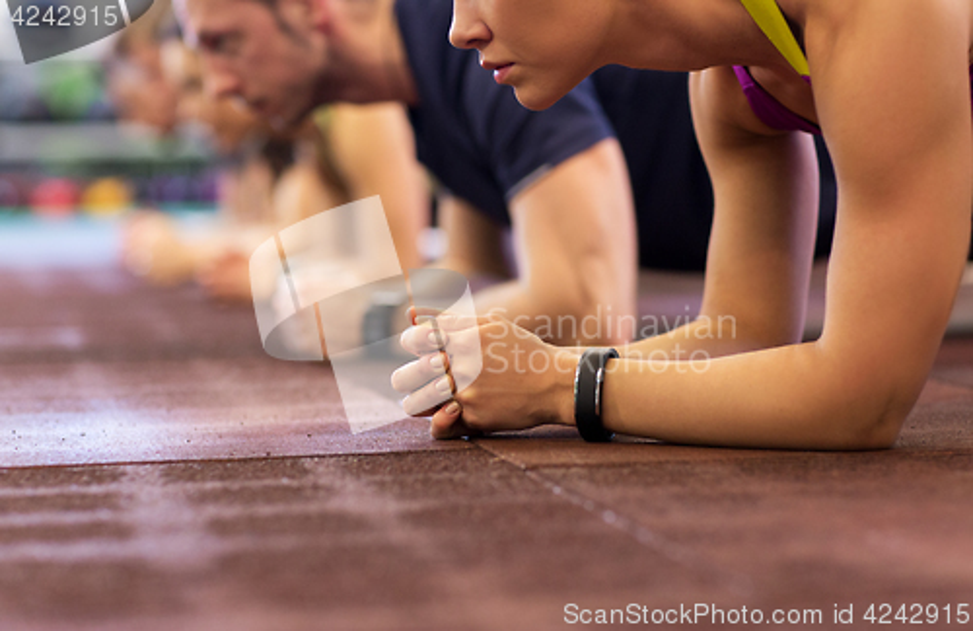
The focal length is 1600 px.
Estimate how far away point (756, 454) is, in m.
1.02
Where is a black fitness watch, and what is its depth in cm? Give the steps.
Position in the image: (592, 394)
Opposite edges: (588, 441), (594, 349)
Size in pixels = √((594 − 588)² + (441 − 349)²) = 92 px
Real size ≈ 6.0 cm
Depth = focal length × real size / size in pixels = 1600 × 6.0 / 92 = 104.3 cm
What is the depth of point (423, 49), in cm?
156.4
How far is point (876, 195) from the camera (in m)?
0.95
